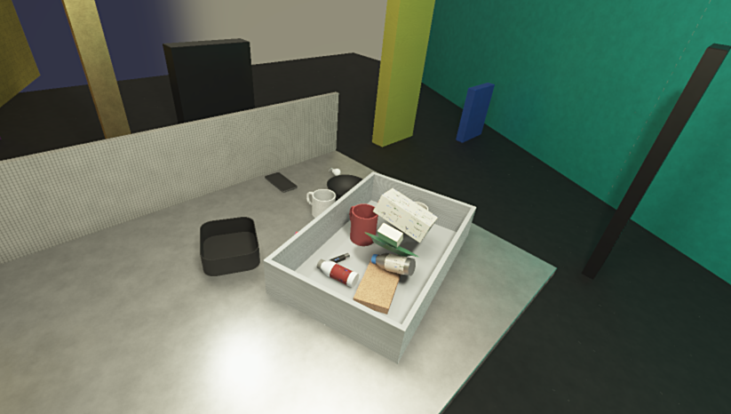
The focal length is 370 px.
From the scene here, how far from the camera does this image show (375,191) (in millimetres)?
1428

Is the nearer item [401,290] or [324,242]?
[401,290]

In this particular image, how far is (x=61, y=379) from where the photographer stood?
78.0 cm

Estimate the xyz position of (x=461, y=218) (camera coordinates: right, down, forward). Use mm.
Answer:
(334, 39, 1296)

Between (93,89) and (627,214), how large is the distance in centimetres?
301.7

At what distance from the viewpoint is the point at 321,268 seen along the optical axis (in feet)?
3.569

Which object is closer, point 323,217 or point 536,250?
point 323,217

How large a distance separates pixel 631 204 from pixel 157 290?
218.7cm

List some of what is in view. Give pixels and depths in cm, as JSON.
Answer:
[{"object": "bottle", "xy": [394, 263], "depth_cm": 105.2}, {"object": "box", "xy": [377, 289], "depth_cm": 103.4}, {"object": "bin", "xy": [228, 244], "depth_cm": 116.9}]

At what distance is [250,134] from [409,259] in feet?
2.655

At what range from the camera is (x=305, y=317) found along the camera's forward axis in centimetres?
96.7

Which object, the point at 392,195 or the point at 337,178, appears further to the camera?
the point at 337,178

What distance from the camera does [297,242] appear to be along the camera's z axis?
3.458 ft

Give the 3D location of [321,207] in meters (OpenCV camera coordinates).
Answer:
(-0.155, 0.002, 1.295)

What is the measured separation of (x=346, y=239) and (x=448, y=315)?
0.412 meters

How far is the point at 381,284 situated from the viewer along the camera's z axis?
3.442ft

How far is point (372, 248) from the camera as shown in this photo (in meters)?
1.217

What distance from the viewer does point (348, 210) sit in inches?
50.99
